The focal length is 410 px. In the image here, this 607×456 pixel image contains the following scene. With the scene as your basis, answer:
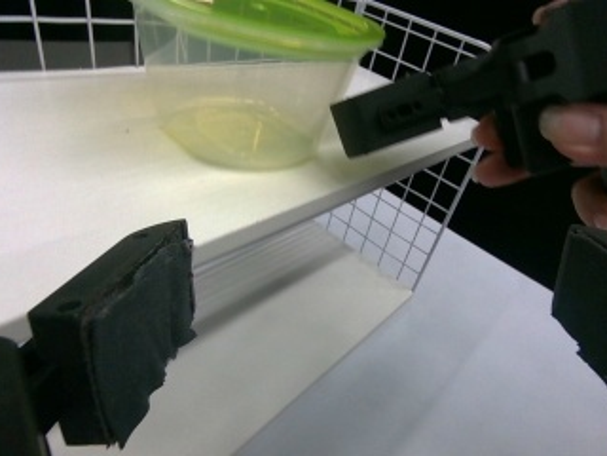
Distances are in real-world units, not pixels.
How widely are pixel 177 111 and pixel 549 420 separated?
38.4cm

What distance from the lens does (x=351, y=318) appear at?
379 mm

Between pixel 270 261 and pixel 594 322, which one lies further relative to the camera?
pixel 270 261

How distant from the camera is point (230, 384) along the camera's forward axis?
0.999 feet

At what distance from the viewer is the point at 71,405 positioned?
0.215 feet

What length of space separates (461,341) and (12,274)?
384 millimetres

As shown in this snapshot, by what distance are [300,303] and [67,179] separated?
258mm

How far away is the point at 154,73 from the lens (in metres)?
0.177

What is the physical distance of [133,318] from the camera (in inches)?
2.86

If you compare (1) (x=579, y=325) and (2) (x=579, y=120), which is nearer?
(1) (x=579, y=325)

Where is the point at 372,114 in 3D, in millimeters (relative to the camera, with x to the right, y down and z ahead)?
(28, -46, 164)

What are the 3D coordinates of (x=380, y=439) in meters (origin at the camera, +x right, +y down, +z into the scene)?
(0.058, 0.159, 0.305)

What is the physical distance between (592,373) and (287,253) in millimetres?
337

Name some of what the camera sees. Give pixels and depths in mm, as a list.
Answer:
- container (247, 105): 168 mm

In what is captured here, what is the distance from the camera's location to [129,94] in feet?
0.730

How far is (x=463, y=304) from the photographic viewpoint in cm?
44.5

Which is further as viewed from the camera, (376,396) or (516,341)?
(516,341)

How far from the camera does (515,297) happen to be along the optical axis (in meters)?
0.473
